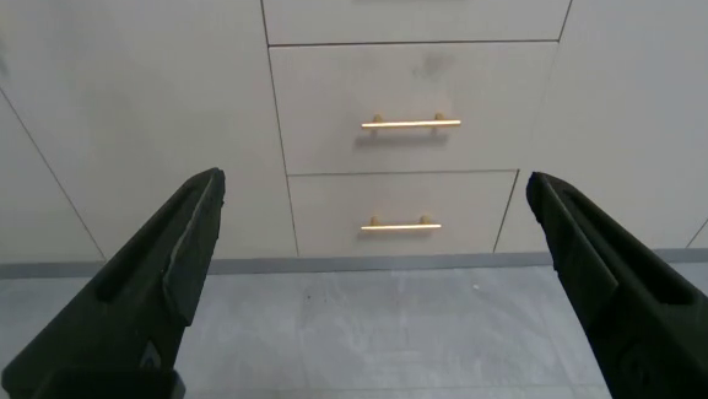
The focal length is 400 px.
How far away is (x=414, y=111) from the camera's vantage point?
62.6cm

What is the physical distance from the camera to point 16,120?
0.617 meters

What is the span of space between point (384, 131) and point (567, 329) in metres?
0.563

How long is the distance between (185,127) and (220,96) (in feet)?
0.278

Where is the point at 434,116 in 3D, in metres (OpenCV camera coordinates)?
(0.127, -0.132, 0.634)

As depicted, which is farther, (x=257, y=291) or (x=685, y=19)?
(x=257, y=291)

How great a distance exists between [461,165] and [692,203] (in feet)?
1.641

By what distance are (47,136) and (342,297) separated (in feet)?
2.025

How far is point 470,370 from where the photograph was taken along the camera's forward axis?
766 millimetres

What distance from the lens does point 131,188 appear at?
0.716 m

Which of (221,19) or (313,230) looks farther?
(313,230)

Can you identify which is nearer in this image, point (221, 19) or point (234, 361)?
point (221, 19)

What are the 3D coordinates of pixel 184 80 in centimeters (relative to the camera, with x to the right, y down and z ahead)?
(-24.8, -17.5, 58.2)

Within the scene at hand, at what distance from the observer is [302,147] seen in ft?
2.183

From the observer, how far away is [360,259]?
93.6cm

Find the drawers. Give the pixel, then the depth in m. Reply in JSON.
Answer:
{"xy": [412, 107], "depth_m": 0.622}

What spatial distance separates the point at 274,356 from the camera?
0.790 metres

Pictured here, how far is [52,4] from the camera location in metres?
0.507
